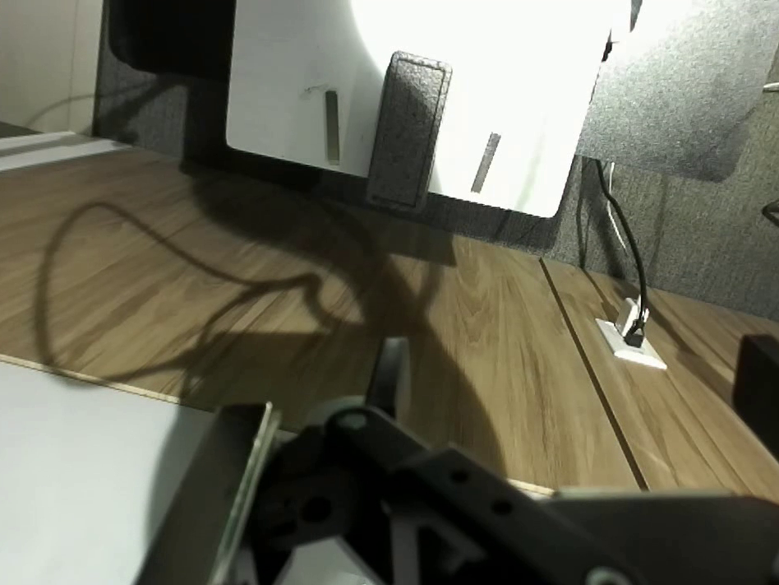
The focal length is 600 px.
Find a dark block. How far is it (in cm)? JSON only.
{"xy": [410, 132], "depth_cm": 48.0}
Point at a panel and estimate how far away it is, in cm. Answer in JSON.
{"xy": [510, 362], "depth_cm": 75.2}
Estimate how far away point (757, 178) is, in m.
1.250
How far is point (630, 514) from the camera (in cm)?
9.2
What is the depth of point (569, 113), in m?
0.497
